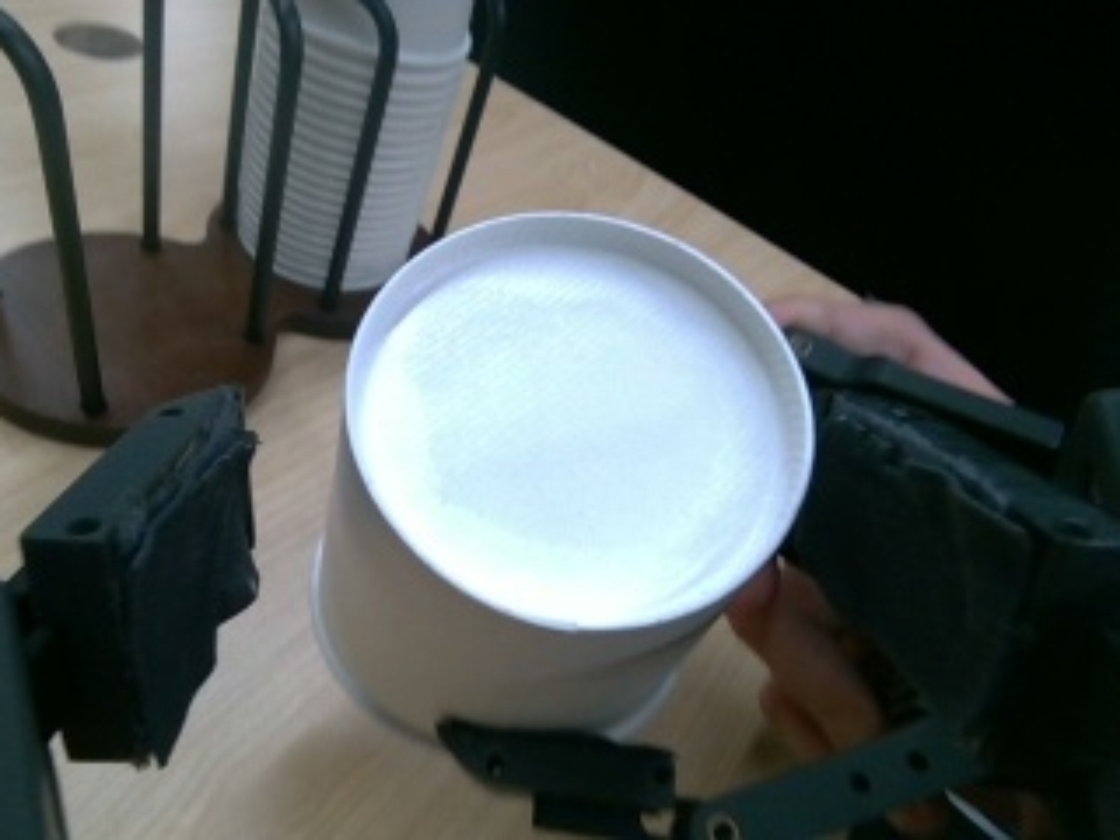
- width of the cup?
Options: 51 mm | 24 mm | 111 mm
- 51 mm
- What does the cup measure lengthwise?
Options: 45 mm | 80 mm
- 80 mm
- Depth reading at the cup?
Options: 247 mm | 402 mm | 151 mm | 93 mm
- 93 mm
